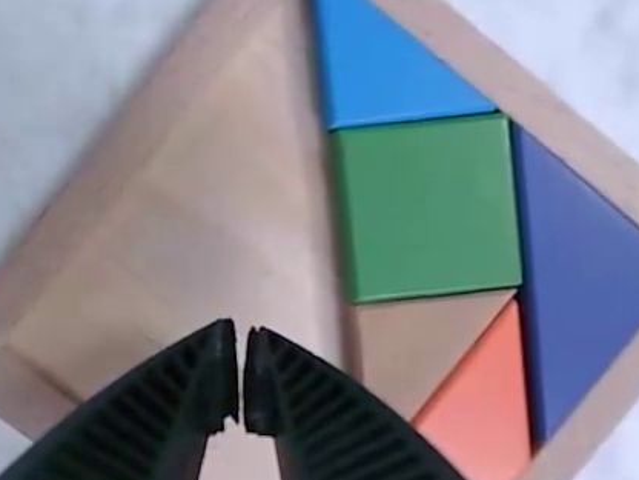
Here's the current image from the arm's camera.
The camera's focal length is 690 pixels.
Tell me how far into the scene point (195, 368) sits, measured from the camera.
The scene depth at point (195, 368) is 11.2 cm.
Please give distance of point (361, 286) from the wooden tray located at (200, 246).
Measured in 3D, the distance from point (361, 286) to the wooden tray located at (200, 246) is 3.4 cm.
What is the distance between the camera and point (56, 365)?
In this image, the depth of point (56, 365) is roughly 14.0 cm.
Is point (361, 286) at less than 18 cm from the camera? Yes or no?
Yes
How far from point (152, 196) is point (355, 214)?
Measured point to point, point (355, 214) and point (152, 196) are 4.2 cm apart.
distance camera the wooden tray located at (200, 246)
From the viewpoint of this photo, the wooden tray located at (200, 246) is 14.3 cm away.
Let me know the depth of point (420, 320).
The range from the camera to point (420, 320) is 14.2 cm.
